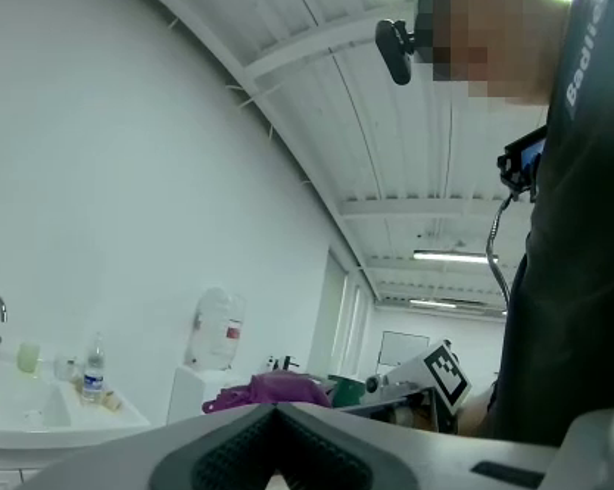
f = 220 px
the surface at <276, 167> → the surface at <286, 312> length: 140 centimeters.
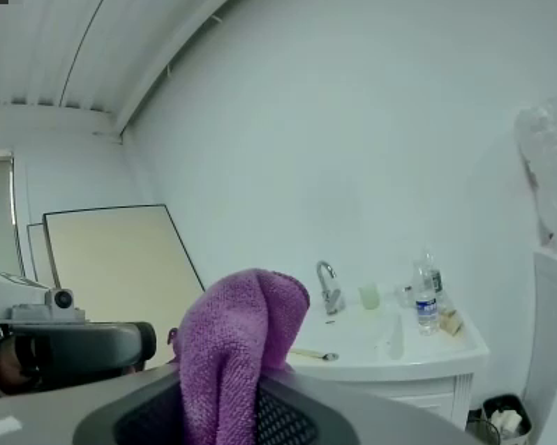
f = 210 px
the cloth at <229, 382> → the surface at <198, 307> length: 4 centimeters.
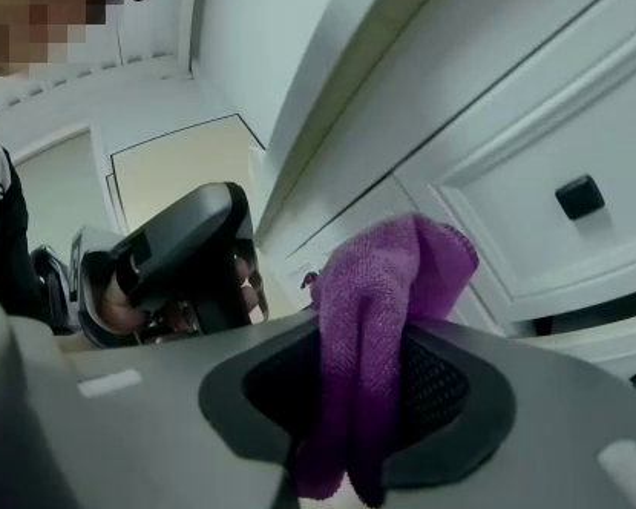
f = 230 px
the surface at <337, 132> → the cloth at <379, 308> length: 24 centimeters.
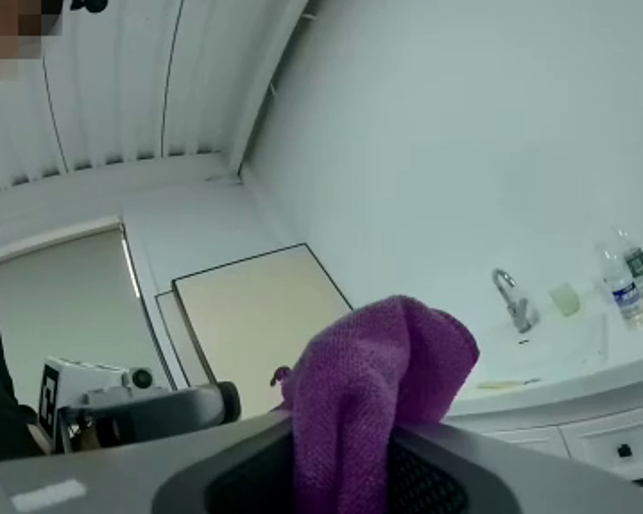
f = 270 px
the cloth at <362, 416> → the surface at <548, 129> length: 104 centimeters.
